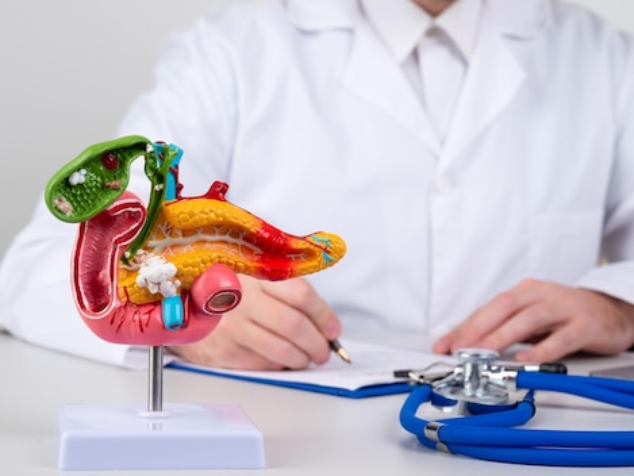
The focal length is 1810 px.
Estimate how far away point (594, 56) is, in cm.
231.7
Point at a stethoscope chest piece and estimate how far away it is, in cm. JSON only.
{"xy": [472, 379], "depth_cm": 145.9}
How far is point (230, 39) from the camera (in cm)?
220.0
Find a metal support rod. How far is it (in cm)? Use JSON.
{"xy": [156, 379], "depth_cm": 132.4}
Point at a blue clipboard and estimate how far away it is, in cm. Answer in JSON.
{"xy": [308, 387], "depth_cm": 156.1}
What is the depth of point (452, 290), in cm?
215.2
